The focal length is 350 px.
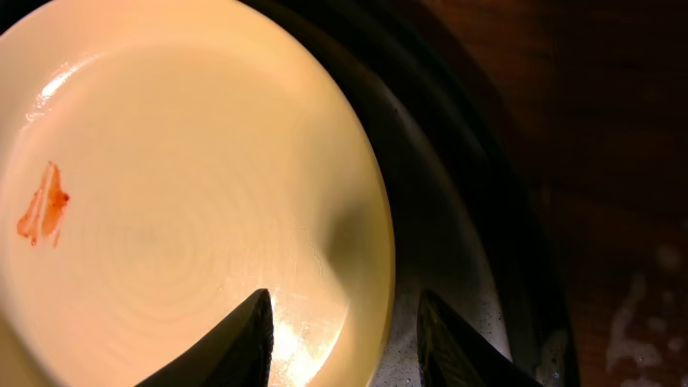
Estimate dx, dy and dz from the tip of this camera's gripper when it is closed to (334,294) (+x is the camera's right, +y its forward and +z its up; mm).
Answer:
(-2, 17, 2)

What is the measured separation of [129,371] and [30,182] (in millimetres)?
81

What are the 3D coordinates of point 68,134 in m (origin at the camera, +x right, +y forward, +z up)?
(-0.102, 0.129, 0.021)

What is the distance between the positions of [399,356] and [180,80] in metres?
0.121

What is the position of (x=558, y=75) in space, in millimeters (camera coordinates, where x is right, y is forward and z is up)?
(72, 115, 39)

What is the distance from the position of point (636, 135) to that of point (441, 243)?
0.232ft

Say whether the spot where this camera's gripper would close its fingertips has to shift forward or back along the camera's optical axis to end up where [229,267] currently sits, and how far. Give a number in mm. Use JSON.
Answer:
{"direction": "forward", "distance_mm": 22}

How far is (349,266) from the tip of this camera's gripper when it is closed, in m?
0.019

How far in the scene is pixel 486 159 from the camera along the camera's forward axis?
0.115m

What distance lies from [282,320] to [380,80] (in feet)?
0.288

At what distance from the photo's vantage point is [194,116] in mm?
119

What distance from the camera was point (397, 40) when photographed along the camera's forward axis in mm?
117

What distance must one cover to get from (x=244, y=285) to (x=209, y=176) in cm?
3.8

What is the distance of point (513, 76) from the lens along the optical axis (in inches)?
4.62

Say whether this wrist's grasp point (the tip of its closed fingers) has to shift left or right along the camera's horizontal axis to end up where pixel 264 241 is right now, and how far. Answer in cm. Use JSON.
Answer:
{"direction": "left", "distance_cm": 2.5}

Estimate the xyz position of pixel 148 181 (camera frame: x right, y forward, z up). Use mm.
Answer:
(-68, 123, 4)

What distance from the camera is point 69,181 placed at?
5.09 inches

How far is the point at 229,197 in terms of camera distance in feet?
0.382

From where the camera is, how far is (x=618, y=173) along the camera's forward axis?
0.366 feet

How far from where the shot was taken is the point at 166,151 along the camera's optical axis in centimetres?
12.1

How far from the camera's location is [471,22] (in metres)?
0.120

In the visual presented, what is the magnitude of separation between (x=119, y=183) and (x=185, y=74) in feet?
0.151
